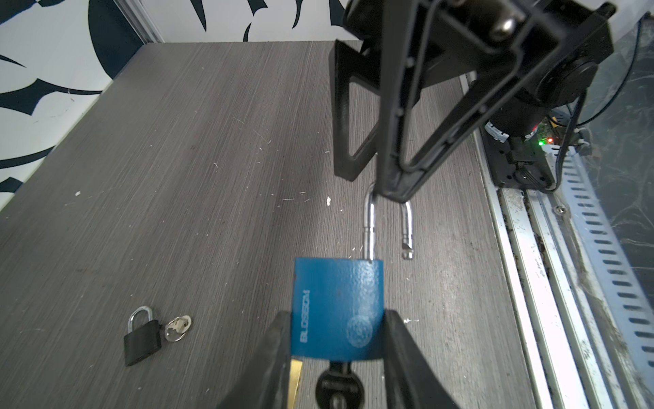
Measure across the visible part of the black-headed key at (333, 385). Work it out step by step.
Actual span ≈ 1.8 cm
Endpoints: (315, 385), (362, 385)
Span in the image = 362 - 315 = 47 px
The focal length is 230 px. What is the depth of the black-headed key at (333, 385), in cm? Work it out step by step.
Depth = focal length × actual span / span in the image = 230 × 1.8 / 47 = 8.8 cm
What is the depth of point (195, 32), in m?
0.591
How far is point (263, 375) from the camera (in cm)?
6.2
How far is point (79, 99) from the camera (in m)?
0.473
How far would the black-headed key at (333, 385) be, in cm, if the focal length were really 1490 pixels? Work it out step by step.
Depth = focal length × actual span / span in the image = 1490 × 1.8 / 47 = 57.1 cm
